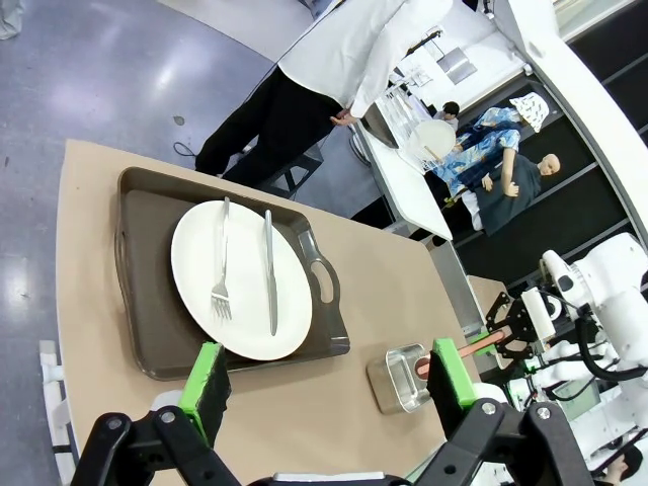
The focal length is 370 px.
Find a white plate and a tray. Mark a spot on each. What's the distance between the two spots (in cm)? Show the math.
White plate: at (244, 334), depth ≈ 48.4 cm
Tray: at (154, 199), depth ≈ 48.3 cm
Gap across the image ≈ 22.9 cm
Depth gap = 48.4 - 48.3 = 0.1 cm
Total distance = √(gap across the image² + depth gap²) = √(22.9² + 0.1²) = 22.9 cm
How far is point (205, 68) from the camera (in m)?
2.084
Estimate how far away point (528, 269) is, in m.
4.153
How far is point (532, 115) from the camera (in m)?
1.816
